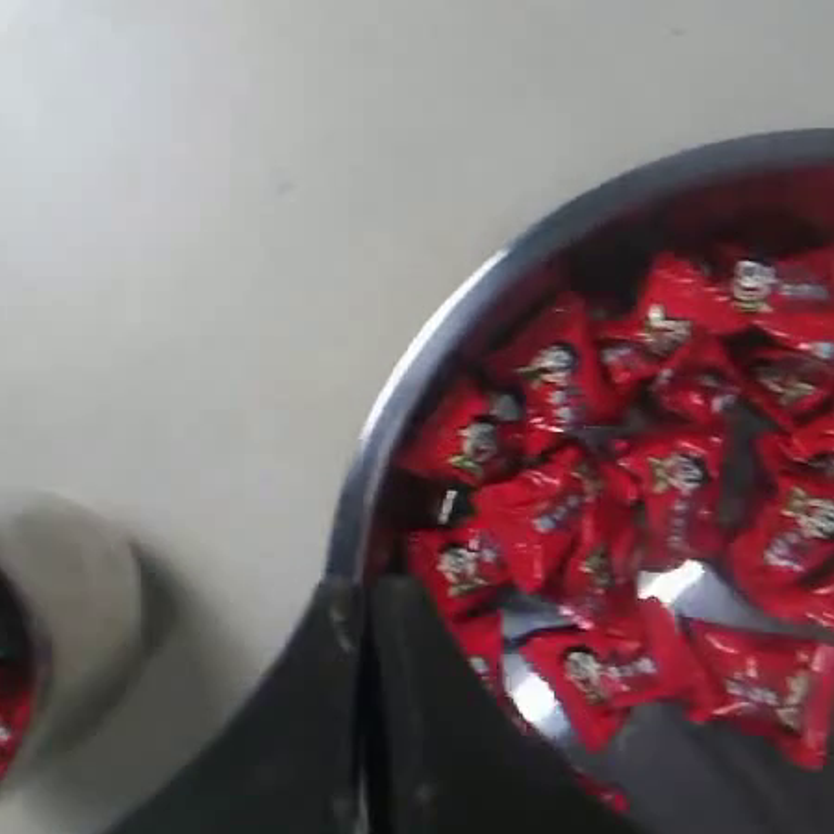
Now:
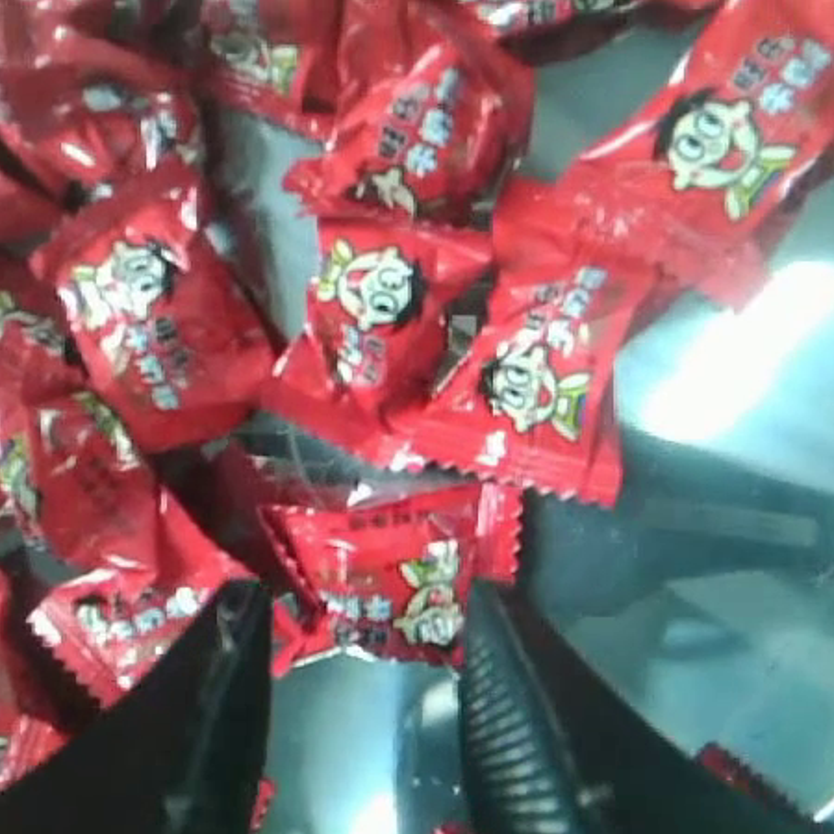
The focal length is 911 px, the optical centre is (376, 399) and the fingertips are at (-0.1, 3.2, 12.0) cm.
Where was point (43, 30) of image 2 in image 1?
[708, 343]
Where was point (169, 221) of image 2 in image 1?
[711, 450]
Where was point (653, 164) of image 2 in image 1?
out of view
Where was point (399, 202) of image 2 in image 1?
out of view
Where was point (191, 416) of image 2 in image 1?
[683, 555]
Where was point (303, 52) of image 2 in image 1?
[816, 391]
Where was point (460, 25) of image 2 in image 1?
out of view
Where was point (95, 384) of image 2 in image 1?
[648, 523]
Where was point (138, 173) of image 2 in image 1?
[703, 420]
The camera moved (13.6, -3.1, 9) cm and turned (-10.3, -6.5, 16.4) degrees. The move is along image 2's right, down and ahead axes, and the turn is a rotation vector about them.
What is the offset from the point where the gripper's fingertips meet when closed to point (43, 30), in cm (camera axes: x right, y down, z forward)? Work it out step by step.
In image 1: (708, 343)
Lens distortion: small
Corrected for the turn = (708, 343) rotated by (10.3, 6.5, -16.4) degrees = (788, 53)
Disparity in x = 788 - 43 = 745 px
Pixels from centre = 788 - 376 = 412 px
Depth = (focal length · move right - pixels from centre · move ahead) / disparity = (911 · 13.6 - 412 · 9) / 745 = (12389.6 - 3708) / 745 = 8681.6 / 745 = 11.7 cm
Right of the camera = (x - centre x) · depth / focal length = (43 - 376) · 11.7 / 911 = -4.3 cm
Down from the camera = (y - centre y) · depth / focal length = (30 - 399) · 11.7 / 911 = -4.7 cm
Offset = (right, down, depth) - fingertips = (-4.3, -4.7, 11.7) - (-0.1, 3.2, 12.0) = (-4.2, -7.9, -0.3) cm
Would the fingertips close on that exact spot? no
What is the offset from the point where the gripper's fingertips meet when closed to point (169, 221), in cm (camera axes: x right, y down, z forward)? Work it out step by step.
In image 1: (711, 450)
Lens distortion: small
Corrected for the turn = (711, 450) rotated by (10.3, 6.5, -16.4) degrees = (816, 167)
Disparity in x = 816 - 169 = 647 px
Pixels from centre = 816 - 376 = 440 px
Depth = (focal length · move right - pixels from centre · move ahead) / disparity = (911 · 13.6 - 440 · 9) / 647 = (12389.6 - 3960) / 647 = 8429.6 / 647 = 13.0 cm
Right of the camera = (x - centre x) · depth / focal length = (169 - 376) · 13.0 / 911 = -3.0 cm
Down from the camera = (y - centre y) · depth / focal length = (221 - 399) · 13.0 / 911 = -2.5 cm
Offset = (right, down, depth) - fingertips = (-3.0, -2.5, 13.0) - (-0.1, 3.2, 12.0) = (-2.9, -5.7, 1.0) cm
Would the fingertips close on that exact spot? no
